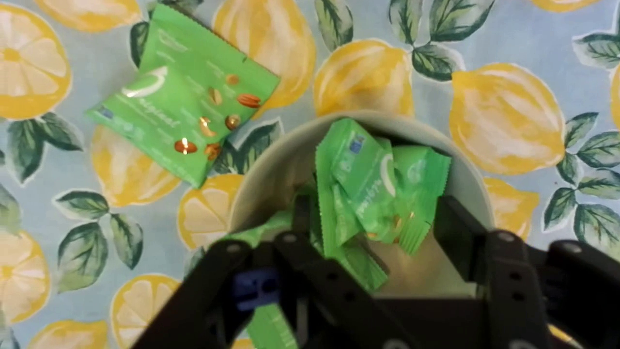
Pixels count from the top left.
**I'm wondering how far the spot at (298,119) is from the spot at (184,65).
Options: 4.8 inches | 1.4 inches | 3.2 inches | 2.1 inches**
3.2 inches

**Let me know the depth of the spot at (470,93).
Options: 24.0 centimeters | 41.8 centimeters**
24.0 centimeters

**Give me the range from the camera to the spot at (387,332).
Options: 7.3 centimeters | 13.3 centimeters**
7.3 centimeters

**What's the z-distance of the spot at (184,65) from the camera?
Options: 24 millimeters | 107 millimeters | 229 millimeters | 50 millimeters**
229 millimeters

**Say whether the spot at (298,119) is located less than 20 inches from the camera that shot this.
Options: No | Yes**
Yes

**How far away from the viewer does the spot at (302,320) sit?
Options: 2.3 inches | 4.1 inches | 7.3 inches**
4.1 inches

